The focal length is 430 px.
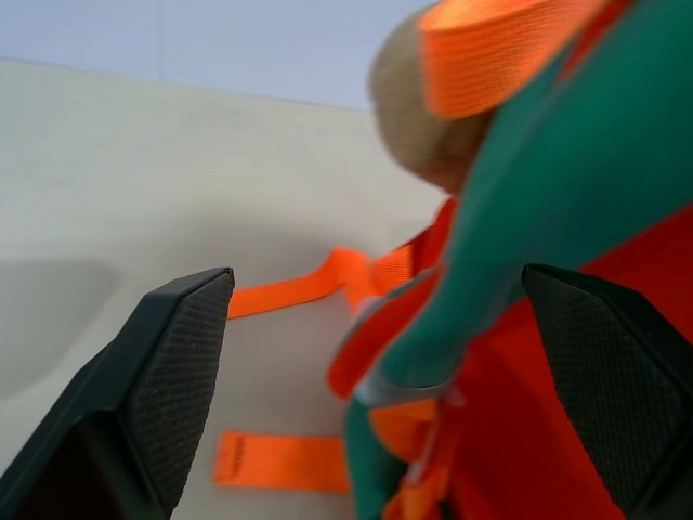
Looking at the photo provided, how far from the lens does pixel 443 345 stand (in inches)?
4.43

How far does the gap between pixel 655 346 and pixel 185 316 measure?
2.98 inches

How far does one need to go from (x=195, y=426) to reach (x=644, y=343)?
0.077 metres

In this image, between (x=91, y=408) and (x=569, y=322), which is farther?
(x=569, y=322)

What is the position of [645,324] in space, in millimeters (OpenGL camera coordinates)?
(50, -10, -68)

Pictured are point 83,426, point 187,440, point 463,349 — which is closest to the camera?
point 83,426

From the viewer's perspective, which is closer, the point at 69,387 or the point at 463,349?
the point at 69,387

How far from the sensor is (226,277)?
102mm

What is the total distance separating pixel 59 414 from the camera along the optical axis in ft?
0.183

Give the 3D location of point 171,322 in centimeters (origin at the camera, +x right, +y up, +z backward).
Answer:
(-2.8, -1.0, -6.9)

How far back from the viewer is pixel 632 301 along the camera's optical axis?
0.240ft

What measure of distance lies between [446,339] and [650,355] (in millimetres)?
51

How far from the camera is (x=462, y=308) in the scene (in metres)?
0.105

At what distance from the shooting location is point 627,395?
68 millimetres

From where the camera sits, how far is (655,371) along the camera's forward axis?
0.204 feet

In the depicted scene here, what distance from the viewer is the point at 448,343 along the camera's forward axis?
0.112 m

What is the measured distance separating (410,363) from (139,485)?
79 millimetres

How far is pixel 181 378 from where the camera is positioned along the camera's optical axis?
7.2cm

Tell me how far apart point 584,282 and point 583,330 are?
0.034ft

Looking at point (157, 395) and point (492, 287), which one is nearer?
point (157, 395)

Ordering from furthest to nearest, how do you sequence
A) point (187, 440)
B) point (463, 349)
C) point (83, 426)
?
1. point (463, 349)
2. point (187, 440)
3. point (83, 426)

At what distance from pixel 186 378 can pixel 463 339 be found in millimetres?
69

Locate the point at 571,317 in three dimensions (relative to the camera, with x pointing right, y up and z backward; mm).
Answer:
(45, -11, -83)
